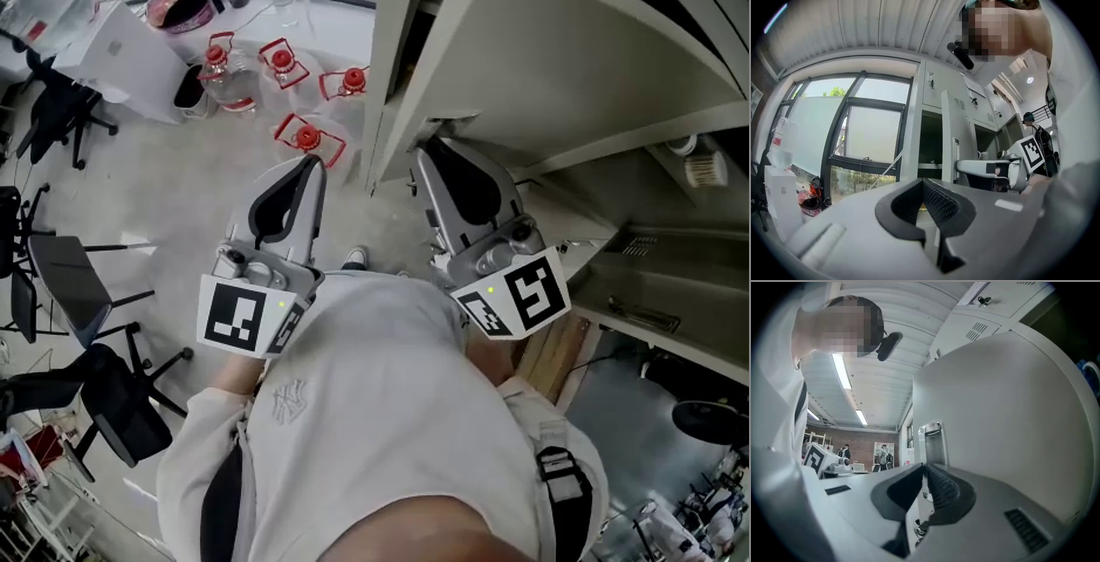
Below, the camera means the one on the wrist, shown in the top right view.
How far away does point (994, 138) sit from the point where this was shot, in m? 0.495 m
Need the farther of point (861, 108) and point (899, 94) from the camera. point (899, 94)
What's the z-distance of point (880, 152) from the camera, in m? 0.998 m
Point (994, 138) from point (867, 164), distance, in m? 1.179 m
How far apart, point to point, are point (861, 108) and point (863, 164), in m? 0.817 m
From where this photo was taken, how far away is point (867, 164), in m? 0.772 m
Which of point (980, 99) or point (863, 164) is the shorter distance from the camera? point (980, 99)
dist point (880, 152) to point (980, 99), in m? 1.211 m
